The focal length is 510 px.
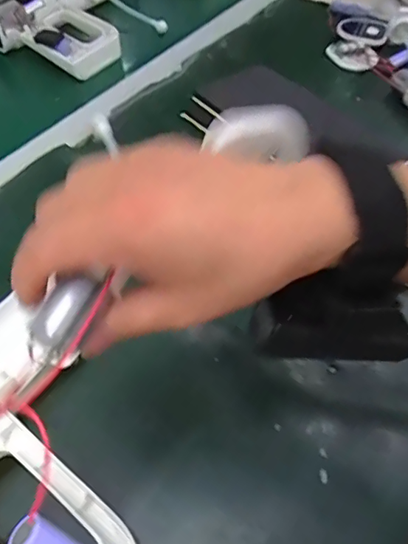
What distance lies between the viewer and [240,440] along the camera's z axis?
0.320 m

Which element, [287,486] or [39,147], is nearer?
[287,486]

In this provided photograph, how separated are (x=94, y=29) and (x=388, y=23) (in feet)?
1.139

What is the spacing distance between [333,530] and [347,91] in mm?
436

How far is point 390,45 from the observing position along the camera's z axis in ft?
1.992

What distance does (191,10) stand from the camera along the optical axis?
737 mm

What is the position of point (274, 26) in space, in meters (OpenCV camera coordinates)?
(0.088, -0.308, 0.640)

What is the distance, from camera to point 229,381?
0.344 m

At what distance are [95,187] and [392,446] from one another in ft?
0.796

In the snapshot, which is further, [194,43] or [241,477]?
[194,43]

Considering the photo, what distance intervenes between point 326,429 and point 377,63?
1.378 feet

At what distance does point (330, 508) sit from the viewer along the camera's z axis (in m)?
0.296

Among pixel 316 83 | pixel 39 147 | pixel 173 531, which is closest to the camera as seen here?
pixel 173 531

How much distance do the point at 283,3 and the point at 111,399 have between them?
0.571 metres

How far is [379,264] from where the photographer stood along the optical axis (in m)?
0.202

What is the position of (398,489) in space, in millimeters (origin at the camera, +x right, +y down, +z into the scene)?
(112, 125, 300)

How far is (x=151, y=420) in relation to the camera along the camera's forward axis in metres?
0.327

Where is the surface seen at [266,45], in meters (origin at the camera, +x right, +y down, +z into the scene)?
(0.077, -0.278, 0.624)

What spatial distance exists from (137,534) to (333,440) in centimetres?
12.9

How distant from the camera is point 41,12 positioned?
63.7 cm

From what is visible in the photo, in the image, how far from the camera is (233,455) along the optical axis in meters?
0.315

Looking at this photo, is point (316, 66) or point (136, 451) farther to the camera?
point (316, 66)

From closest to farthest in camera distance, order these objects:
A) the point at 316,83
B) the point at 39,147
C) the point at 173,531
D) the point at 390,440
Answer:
the point at 173,531, the point at 390,440, the point at 39,147, the point at 316,83
